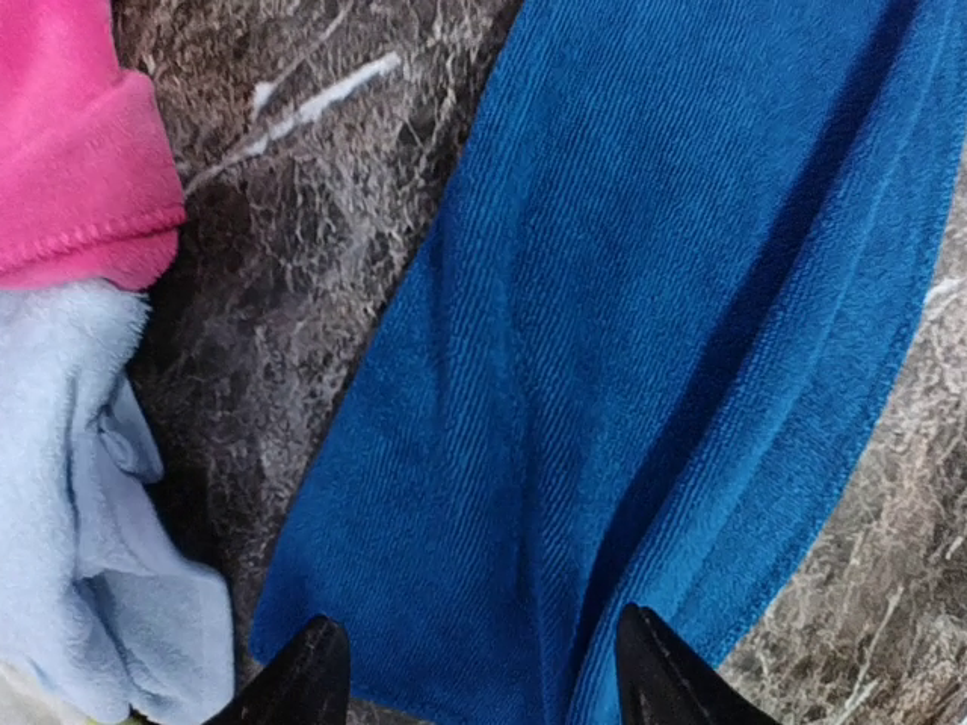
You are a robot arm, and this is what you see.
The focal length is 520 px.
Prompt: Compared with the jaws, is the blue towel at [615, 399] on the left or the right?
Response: Right

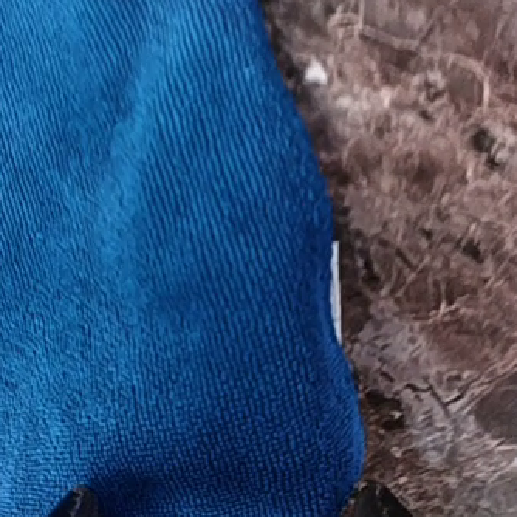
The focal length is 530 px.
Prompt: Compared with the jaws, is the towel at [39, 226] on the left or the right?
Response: Left

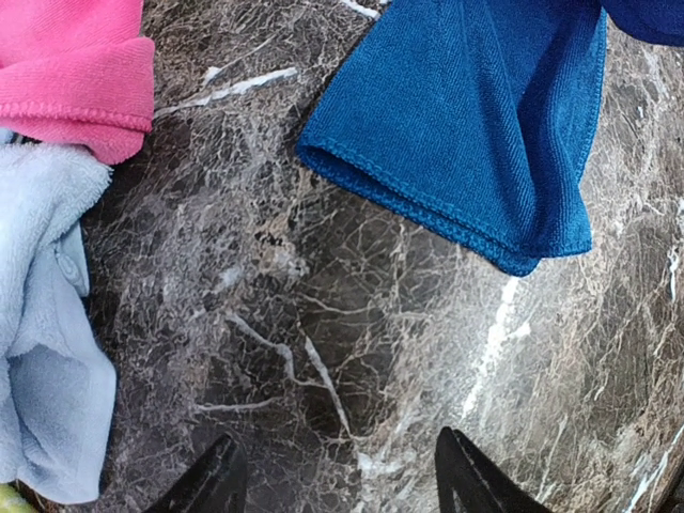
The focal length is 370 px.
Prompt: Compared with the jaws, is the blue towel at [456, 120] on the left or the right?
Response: Right

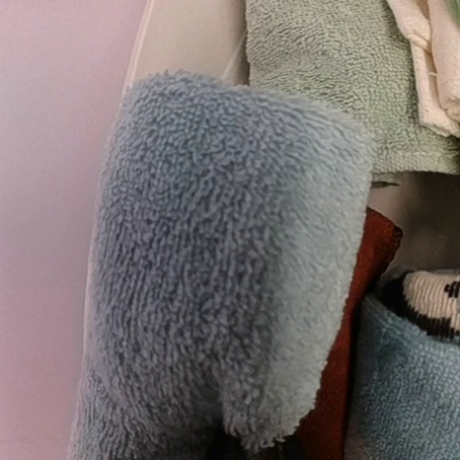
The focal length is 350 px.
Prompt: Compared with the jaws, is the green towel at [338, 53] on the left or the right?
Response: Right

